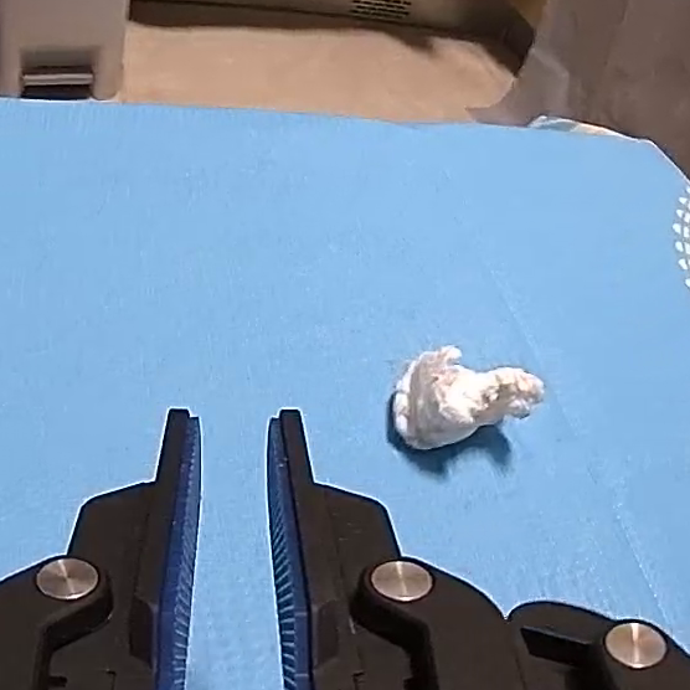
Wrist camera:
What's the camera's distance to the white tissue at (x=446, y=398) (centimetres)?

22.0 cm, roughly.

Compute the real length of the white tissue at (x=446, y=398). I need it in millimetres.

Best guess, 42 mm.

